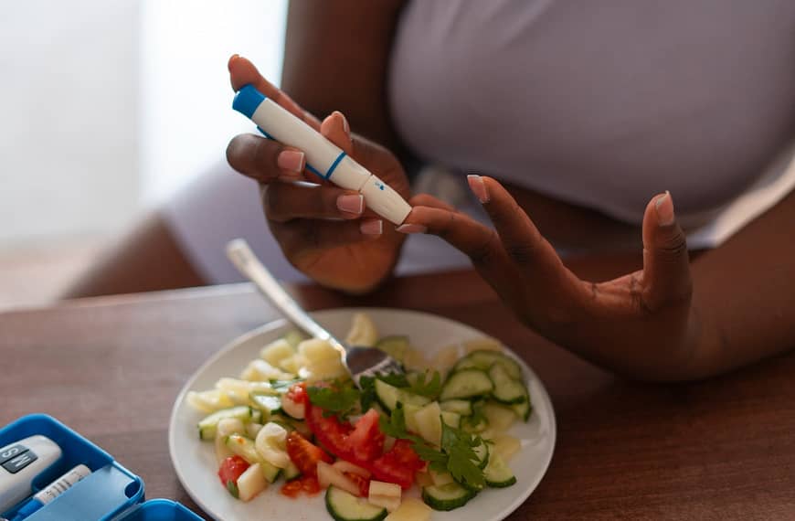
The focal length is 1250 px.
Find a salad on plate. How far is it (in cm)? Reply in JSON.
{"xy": [367, 425], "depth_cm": 69.9}
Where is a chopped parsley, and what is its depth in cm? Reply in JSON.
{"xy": [449, 452], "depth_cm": 67.9}
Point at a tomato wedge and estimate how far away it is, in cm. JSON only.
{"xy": [365, 446], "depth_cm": 69.4}
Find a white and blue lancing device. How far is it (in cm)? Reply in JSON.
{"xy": [320, 153], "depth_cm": 67.9}
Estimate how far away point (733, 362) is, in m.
0.774
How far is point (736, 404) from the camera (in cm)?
76.0
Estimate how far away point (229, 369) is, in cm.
78.0
